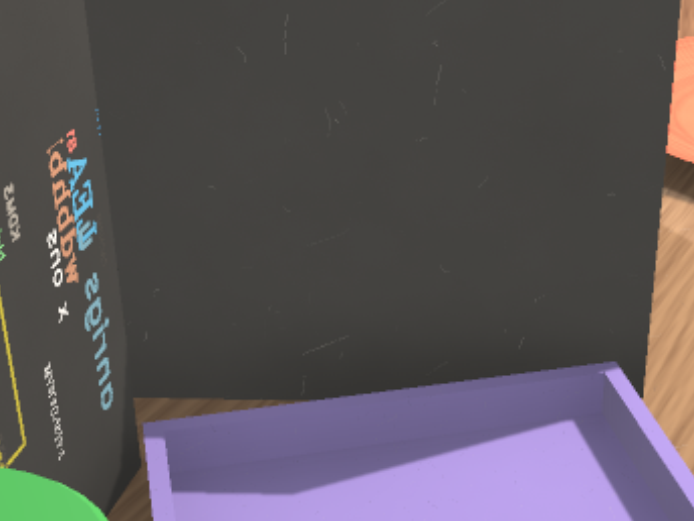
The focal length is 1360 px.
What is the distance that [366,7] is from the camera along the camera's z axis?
450mm

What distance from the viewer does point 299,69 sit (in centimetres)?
46.2

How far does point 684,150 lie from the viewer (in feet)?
2.279

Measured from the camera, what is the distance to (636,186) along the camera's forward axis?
470mm
